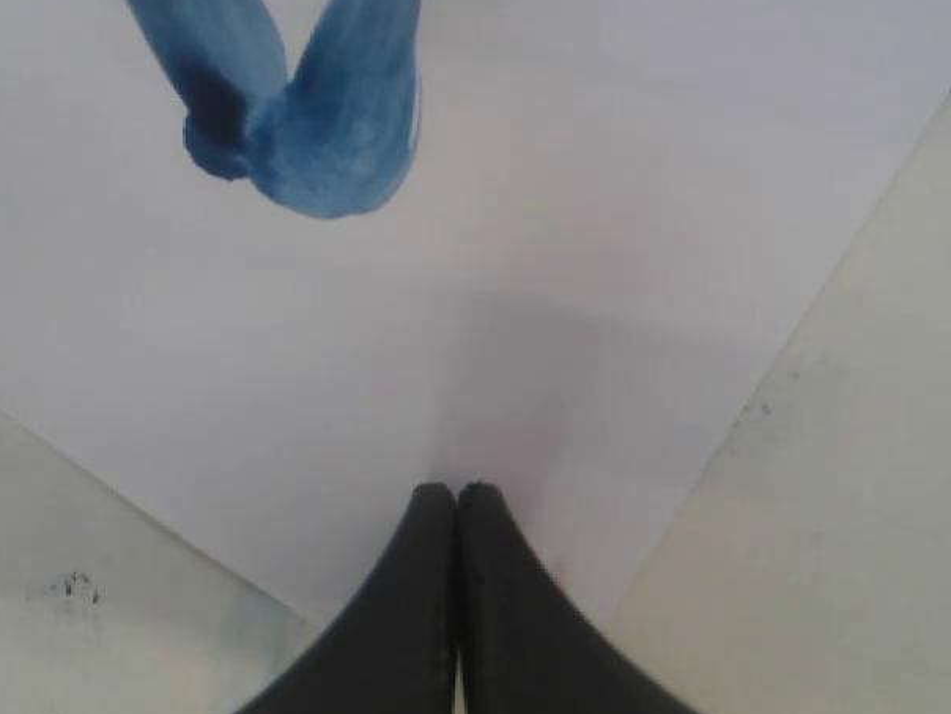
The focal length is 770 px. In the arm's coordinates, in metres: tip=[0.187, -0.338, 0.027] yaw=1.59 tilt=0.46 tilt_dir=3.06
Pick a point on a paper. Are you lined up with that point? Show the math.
Paper: at (638, 188)
Where the gripper would land: (451, 531)
Error right in the picture ≈ 0.033 m
Error up in the picture ≈ 0.059 m
Picture right, in the arm's axes = (cos(yaw), sin(yaw)) = (cos(1.59), sin(1.59)) = (-0.019, 1.000)
Picture up, in the arm's axes = (-sin(yaw), cos(yaw)) = (-1.000, -0.019)
Move = error right × picture right + error up × picture up = 0.033 × (-0.019, 1.000) + 0.059 × (-1.000, -0.019) = (-0.060, 0.032) m
Target = tip + move = (0.187, -0.338) + (-0.060, 0.032) = (0.127, -0.306) m
Distance to move = √((-0.060)² + 0.032²) = 0.068 m
Lined up (within 0.02 m)? 0.068 ≥ 0.02, so no
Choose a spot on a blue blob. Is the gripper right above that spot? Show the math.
Blue blob: at (323, 137)
Where the gripper would land: (451, 531)
Error right in the picture ≈ -0.022 m
Error up in the picture ≈ 0.067 m
Picture right, in the arm's axes = (cos(yaw), sin(yaw)) = (cos(1.59), sin(1.59)) = (-0.019, 1.000)
Picture up, in the arm's axes = (-sin(yaw), cos(yaw)) = (-1.000, -0.019)
Move = error right × picture right + error up × picture up = -0.022 × (-0.019, 1.000) + 0.067 × (-1.000, -0.019) = (-0.067, -0.023) m
Target = tip + move = (0.187, -0.338) + (-0.067, -0.023) = (0.120, -0.361) m
Distance to move = √((-0.067)² + (-0.023)²) = 0.071 m
Lined up (within 0.02 m)? 0.071 ≥ 0.02, so no
